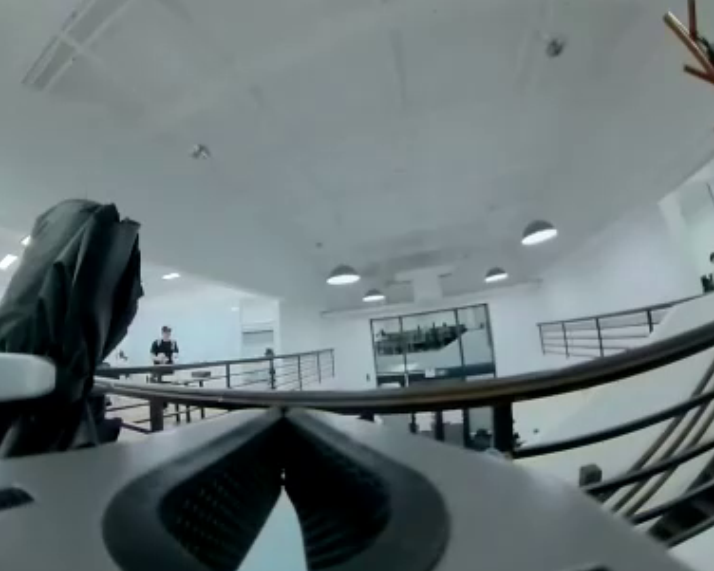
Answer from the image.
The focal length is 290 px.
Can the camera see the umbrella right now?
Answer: Yes
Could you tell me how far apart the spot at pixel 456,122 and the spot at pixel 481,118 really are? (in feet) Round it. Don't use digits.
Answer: One foot
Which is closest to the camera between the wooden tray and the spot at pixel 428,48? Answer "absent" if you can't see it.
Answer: absent
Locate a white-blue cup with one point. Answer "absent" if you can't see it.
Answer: absent
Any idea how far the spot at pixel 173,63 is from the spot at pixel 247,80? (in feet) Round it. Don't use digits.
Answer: Two feet
